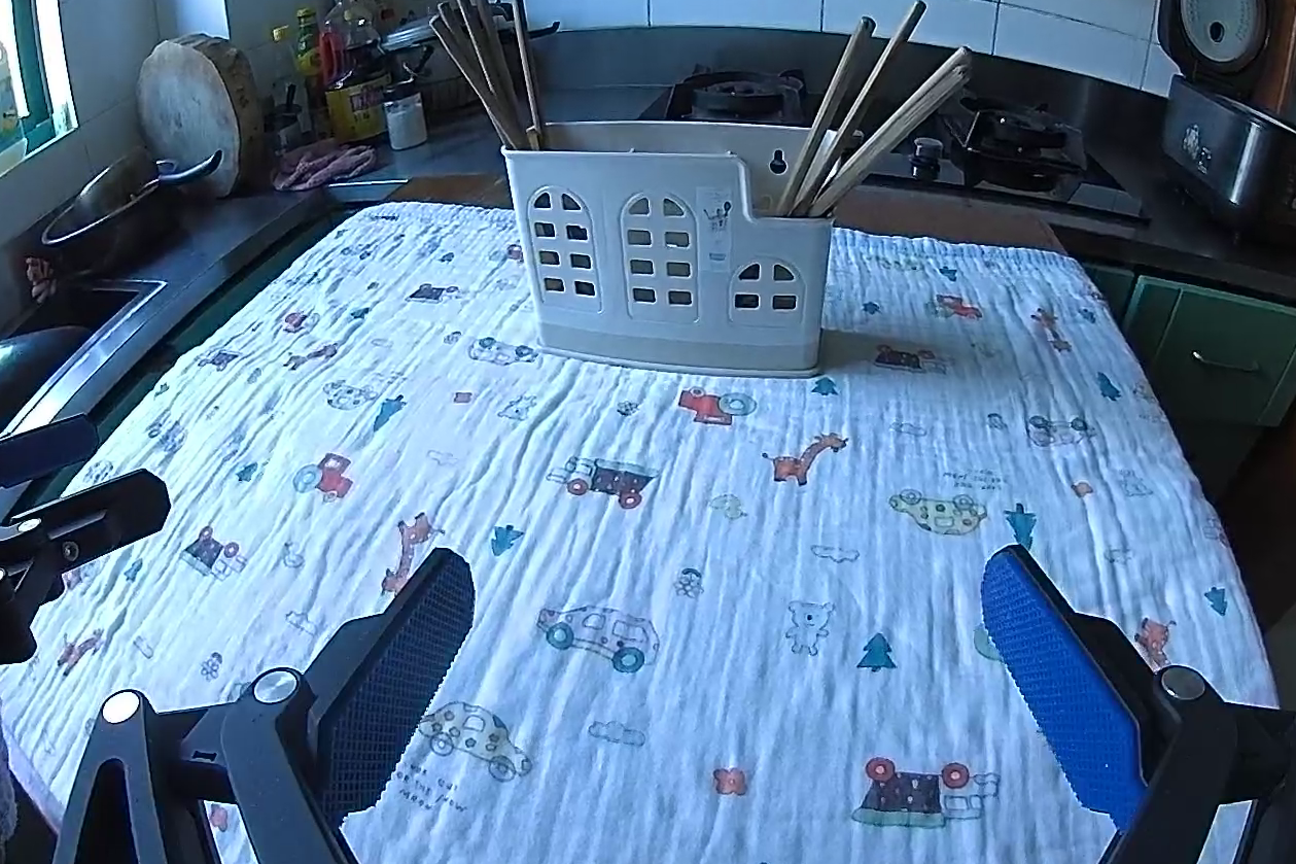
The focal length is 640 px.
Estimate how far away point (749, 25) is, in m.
1.054
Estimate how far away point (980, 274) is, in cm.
51.3
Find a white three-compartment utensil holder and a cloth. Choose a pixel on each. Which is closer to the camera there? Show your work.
White three-compartment utensil holder: pixel (659, 258), depth: about 35.8 cm
Cloth: pixel (727, 751), depth: about 21.3 cm
Comparison: 21.3 < 35.8
Closer: cloth
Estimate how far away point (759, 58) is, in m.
1.068
